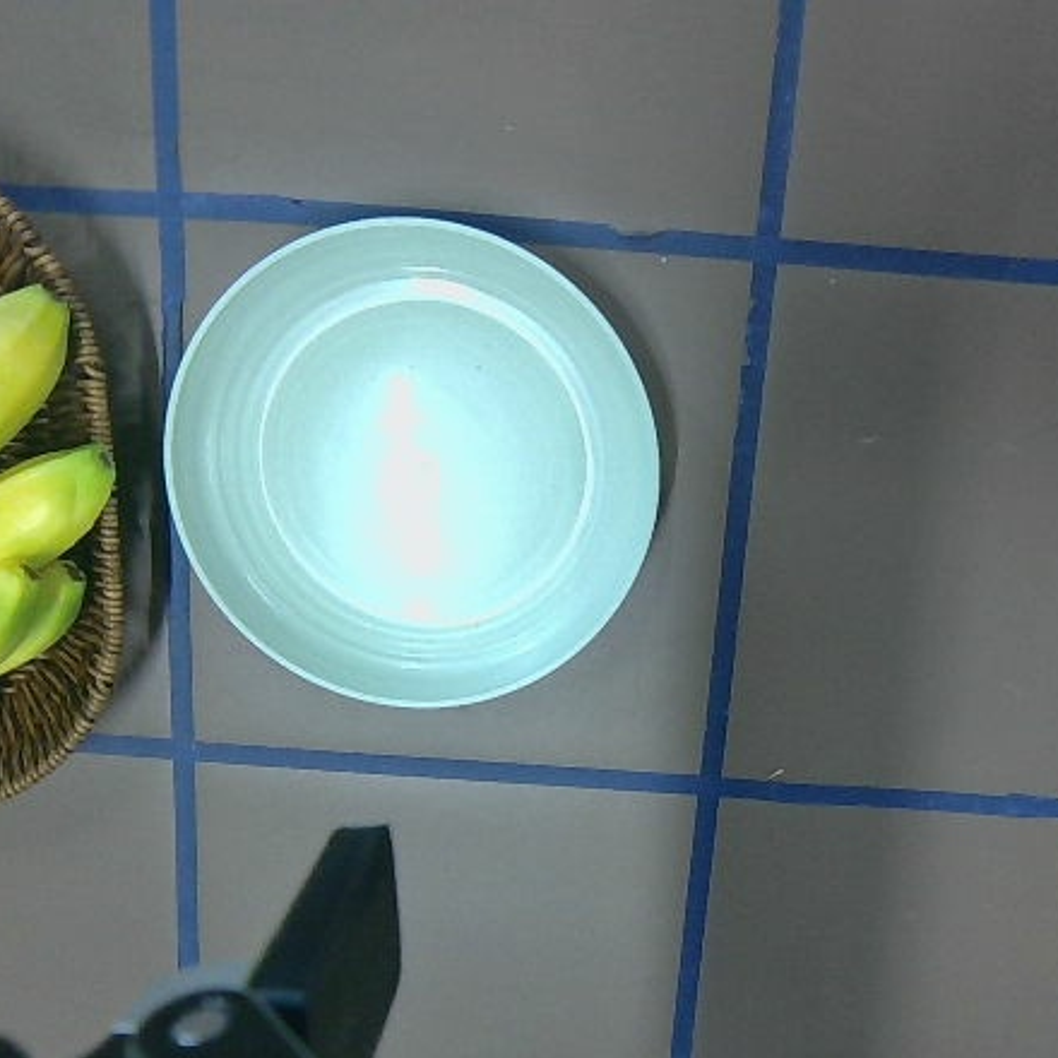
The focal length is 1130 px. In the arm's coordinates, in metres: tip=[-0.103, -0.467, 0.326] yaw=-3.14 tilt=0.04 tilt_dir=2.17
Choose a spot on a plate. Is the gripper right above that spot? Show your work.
Plate: at (409, 446)
Spot straight below the gripper: (677, 480)
Gap right in the picture: about -0.111 m
Gap up in the picture: about 0.017 m
Picture right, in the arm's axes = (cos(yaw), sin(yaw)) = (cos(-3.14), sin(-3.14)) = (-1.000, -0.002)
Picture up, in the arm's axes = (-sin(yaw), cos(yaw)) = (0.002, -1.000)
Move = gap right * picture right + gap up * picture up = -0.111 * (-1.000, -0.002) + 0.017 * (0.002, -1.000) = (0.111, -0.017) m
Goal = tip + move = (-0.103, -0.467) + (0.111, -0.017) = (0.008, -0.484) m
Distance to move = sqrt(0.111^2 + (-0.017)^2) = 0.112 m
Lined up (within 0.02 m)? 0.112 >= 0.02, so no
